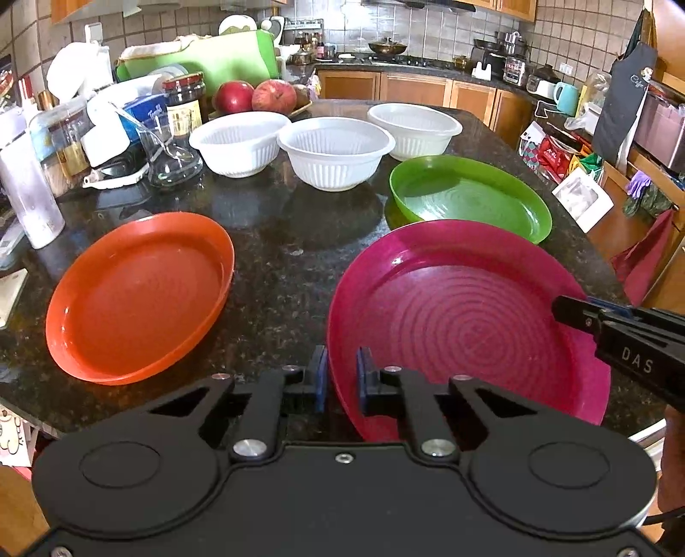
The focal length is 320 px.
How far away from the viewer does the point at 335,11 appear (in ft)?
7.059

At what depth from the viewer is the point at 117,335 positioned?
0.653 ft

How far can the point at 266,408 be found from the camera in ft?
0.247

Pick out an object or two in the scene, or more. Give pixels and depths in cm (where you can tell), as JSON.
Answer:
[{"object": "orange plate", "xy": [137, 296], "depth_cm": 22.7}, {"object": "magenta plate", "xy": [463, 317], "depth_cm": 19.1}, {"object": "green plate", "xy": [471, 197], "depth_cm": 33.8}, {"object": "white bottle", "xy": [26, 193]}, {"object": "glass jug", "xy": [171, 154]}, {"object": "dark granite counter", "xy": [283, 257], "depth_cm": 26.6}]

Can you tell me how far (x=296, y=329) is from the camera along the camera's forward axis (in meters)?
0.215

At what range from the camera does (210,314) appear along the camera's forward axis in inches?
7.73

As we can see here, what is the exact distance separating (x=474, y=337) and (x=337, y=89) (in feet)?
8.453

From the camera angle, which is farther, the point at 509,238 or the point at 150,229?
the point at 150,229

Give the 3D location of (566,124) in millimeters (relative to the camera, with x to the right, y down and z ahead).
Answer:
(1405, -987, 1468)

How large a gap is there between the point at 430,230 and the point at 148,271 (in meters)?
0.238

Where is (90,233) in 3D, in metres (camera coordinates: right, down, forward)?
(-0.311, -0.059, 0.299)

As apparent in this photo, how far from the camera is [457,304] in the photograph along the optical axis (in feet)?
0.647

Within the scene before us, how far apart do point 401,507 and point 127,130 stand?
19.39 inches

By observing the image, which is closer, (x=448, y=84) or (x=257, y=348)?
(x=257, y=348)

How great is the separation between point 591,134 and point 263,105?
180.3 centimetres

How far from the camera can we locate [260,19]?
2.028 meters

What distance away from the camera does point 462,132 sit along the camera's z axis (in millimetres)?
522

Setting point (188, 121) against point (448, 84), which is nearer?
point (188, 121)
